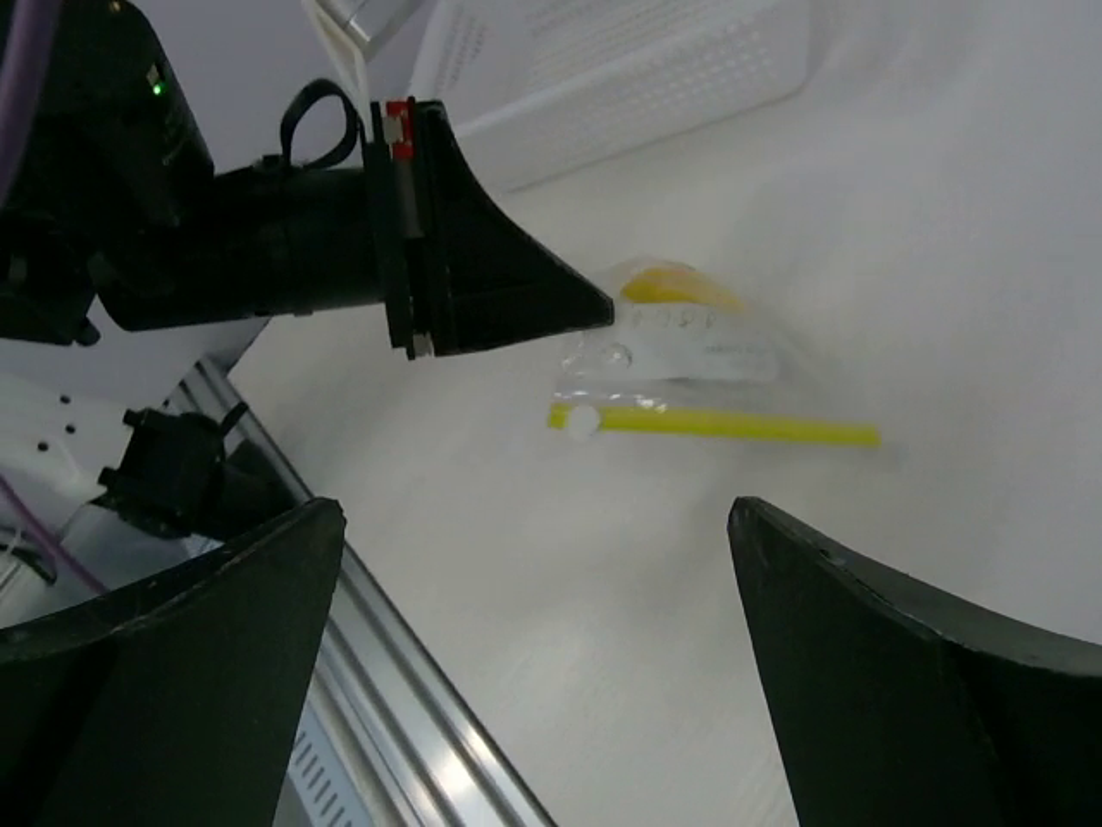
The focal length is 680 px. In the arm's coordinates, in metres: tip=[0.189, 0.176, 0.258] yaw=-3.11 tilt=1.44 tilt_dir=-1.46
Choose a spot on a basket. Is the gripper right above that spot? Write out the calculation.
Basket: pixel (637, 69)
Where the gripper would land: (786, 683)
Offset right in the picture ~ -0.007 m
Offset up in the picture ~ 0.377 m
Picture right, in the arm's axes = (cos(yaw), sin(yaw)) = (cos(-3.11), sin(-3.11)) = (-1.000, -0.032)
Picture up, in the arm's axes = (-sin(yaw), cos(yaw)) = (0.032, -1.000)
Move = offset right * picture right + offset up * picture up = -0.007 * (-1.000, -0.032) + 0.377 * (0.032, -1.000) = (0.019, -0.377) m
New position = tip + move = (0.189, 0.176) + (0.019, -0.377) = (0.208, -0.201) m
Distance to move = sqrt(0.019**2 + (-0.377)**2) = 0.377 m
Lined up (within 0.02 m)? 0.377 >= 0.02, so no
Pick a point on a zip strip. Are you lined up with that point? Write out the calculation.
Zip strip: pixel (724, 426)
Where the gripper would land: (786, 683)
Offset right in the picture ~ 0.008 m (as if seen from straight overhead; perspective puts the point's pixel left of the landing spot)
Offset up in the picture ~ 0.103 m
Picture right, in the arm's axes = (cos(yaw), sin(yaw)) = (cos(-3.11), sin(-3.11)) = (-1.000, -0.032)
Picture up, in the arm's axes = (-sin(yaw), cos(yaw)) = (0.032, -1.000)
Move = offset right * picture right + offset up * picture up = 0.008 * (-1.000, -0.032) + 0.103 * (0.032, -1.000) = (-0.005, -0.103) m
New position = tip + move = (0.189, 0.176) + (-0.005, -0.103) = (0.184, 0.073) m
Distance to move = sqrt((-0.005)**2 + (-0.103)**2) = 0.103 m
Lined up (within 0.02 m)? 0.103 >= 0.02, so no
